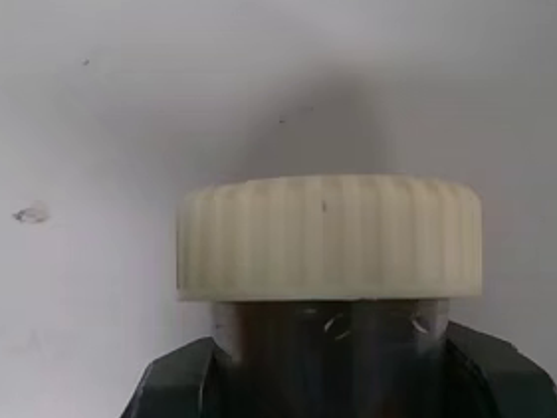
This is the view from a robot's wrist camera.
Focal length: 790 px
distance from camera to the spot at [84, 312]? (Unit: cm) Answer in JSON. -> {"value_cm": 10.1}
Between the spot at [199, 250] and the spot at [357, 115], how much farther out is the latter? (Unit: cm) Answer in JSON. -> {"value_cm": 2.1}
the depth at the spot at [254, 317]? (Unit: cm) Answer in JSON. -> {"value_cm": 8.1}
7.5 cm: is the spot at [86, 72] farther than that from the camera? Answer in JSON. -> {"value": true}
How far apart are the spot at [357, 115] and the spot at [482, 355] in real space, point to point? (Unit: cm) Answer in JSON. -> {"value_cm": 3.6}
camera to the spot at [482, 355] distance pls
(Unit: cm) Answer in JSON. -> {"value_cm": 8.1}
